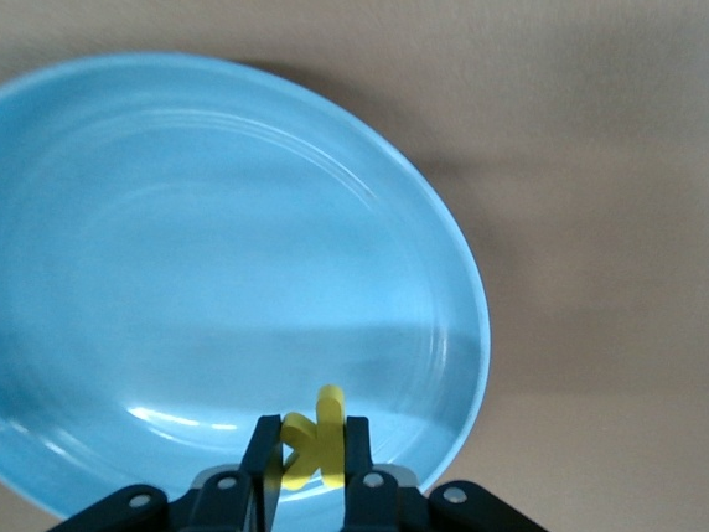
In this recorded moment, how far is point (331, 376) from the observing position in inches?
7.28

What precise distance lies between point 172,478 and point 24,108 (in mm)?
155

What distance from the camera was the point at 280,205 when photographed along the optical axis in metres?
0.16

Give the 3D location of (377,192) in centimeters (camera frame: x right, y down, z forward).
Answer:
(0.7, -2.3, 14.9)

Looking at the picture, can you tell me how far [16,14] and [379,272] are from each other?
13.6 cm

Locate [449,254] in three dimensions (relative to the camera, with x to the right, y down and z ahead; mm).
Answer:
(29, -3, 150)

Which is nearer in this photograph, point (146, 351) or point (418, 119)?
point (418, 119)

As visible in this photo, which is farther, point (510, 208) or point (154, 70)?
point (510, 208)

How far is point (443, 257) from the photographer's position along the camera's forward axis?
15.2 cm

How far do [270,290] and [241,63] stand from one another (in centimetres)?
7.5

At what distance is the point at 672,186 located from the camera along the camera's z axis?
160mm

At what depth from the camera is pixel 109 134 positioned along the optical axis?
0.14 meters

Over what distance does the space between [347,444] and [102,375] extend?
10.7 centimetres

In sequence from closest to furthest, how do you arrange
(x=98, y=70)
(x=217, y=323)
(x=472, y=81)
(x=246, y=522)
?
(x=246, y=522), (x=98, y=70), (x=472, y=81), (x=217, y=323)

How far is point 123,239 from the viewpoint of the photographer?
16.2 cm

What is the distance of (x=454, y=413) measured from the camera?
0.18 metres

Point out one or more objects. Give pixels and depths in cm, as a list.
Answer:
- blue plate [191,244]: 16.3 cm

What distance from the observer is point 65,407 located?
7.45 inches
